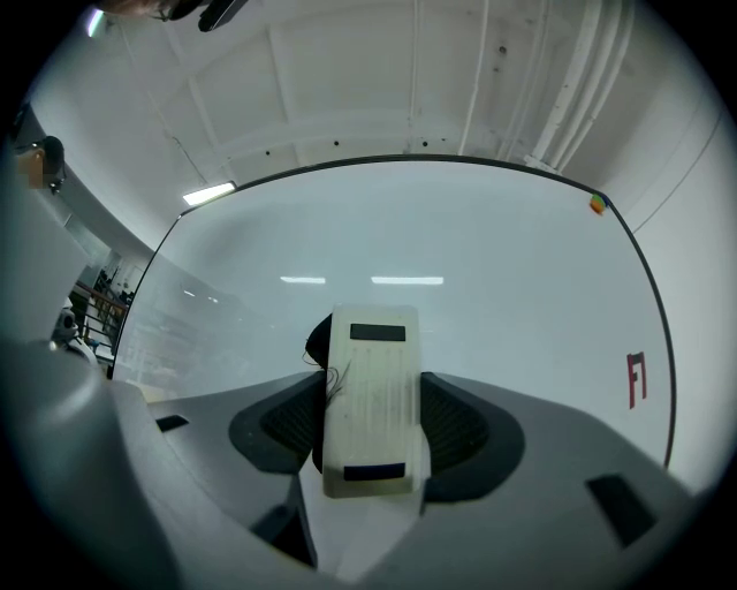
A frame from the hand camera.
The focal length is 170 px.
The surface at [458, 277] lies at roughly 15 centimeters from the camera.
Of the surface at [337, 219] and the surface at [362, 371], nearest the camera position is the surface at [362, 371].
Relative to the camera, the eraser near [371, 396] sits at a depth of 8 centimeters.
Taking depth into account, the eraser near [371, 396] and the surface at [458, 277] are 13 centimeters apart.
